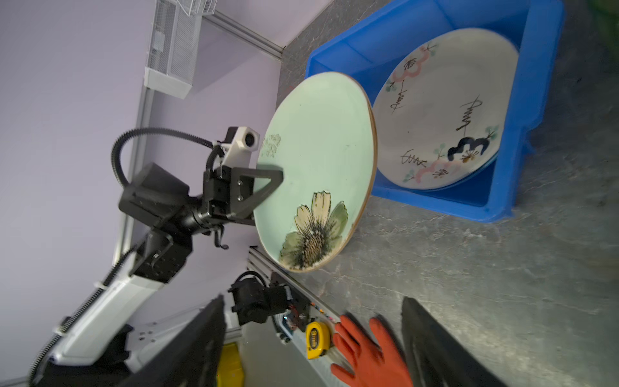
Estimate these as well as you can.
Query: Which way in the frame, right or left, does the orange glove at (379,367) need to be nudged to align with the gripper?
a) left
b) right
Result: a
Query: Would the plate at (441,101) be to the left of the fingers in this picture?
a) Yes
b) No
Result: b
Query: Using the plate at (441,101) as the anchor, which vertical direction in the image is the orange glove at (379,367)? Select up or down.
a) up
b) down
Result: b
